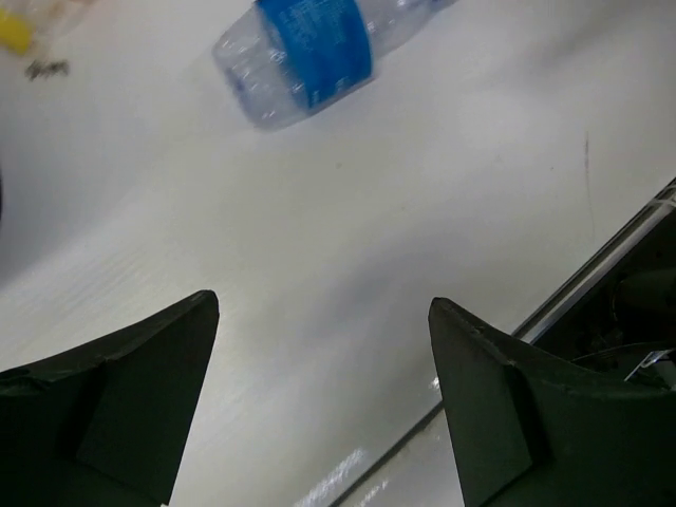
### Which one is closer to the lens, the spot at pixel (564, 22) or the spot at pixel (70, 39), in this image? Answer in JSON.
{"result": "spot at pixel (70, 39)"}

### the depth at the spot at pixel (190, 465)? In meters, please. Round it. Answer in JSON.
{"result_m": 0.29}

### what depth is the spot at pixel (162, 31) at
In meters, please. Round it. Answer in JSON.
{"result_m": 0.33}

